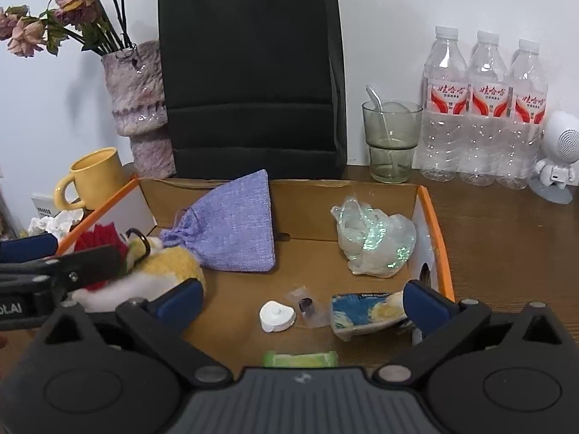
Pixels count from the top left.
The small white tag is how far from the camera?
9.5 in
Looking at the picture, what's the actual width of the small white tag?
1.2 in
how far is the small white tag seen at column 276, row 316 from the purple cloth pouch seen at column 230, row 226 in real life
4.0 in
